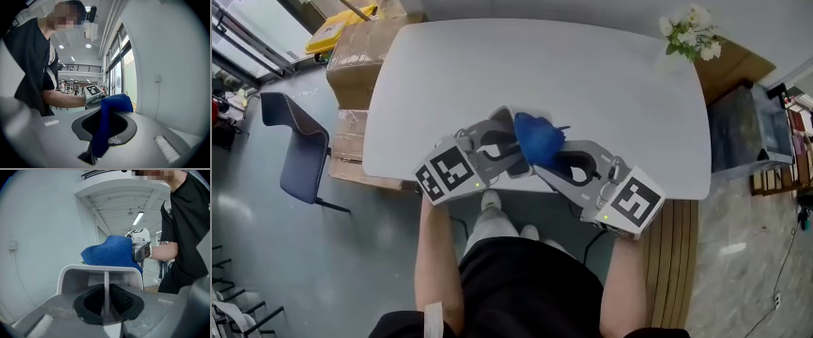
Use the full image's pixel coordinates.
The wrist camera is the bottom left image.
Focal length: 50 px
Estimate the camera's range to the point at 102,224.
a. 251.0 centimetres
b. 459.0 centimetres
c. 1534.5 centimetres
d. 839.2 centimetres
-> a
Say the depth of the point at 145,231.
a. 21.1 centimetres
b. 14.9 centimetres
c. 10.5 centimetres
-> b
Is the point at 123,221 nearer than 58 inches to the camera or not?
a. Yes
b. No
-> b
